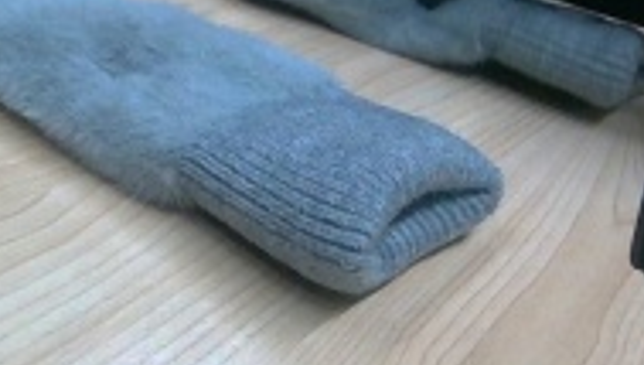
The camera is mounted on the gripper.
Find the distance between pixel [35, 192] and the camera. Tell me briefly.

The camera sees pixel [35, 192] at a depth of 8.5 in.

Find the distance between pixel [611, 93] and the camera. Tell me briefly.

The camera sees pixel [611, 93] at a depth of 12.7 in.

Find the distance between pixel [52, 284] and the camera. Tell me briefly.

The camera sees pixel [52, 284] at a depth of 7.3 in.

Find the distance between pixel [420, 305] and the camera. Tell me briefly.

The camera sees pixel [420, 305] at a depth of 8.3 in.

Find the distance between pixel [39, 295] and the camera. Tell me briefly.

The camera sees pixel [39, 295] at a depth of 7.1 in.

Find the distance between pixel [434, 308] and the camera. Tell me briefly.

The camera sees pixel [434, 308] at a depth of 8.3 in.

